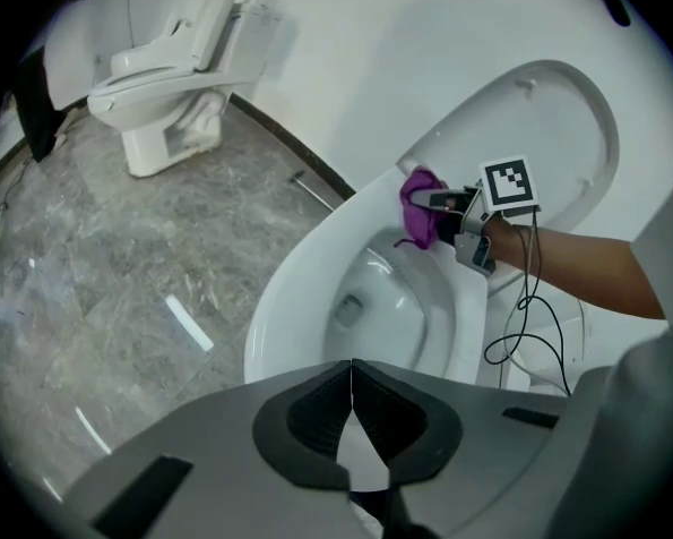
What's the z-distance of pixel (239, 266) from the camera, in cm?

56.9 cm

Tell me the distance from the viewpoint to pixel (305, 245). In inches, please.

6.9 in

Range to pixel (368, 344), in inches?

16.8 in

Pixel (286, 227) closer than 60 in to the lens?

Yes

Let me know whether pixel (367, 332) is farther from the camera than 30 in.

No

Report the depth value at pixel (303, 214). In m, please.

0.783 m

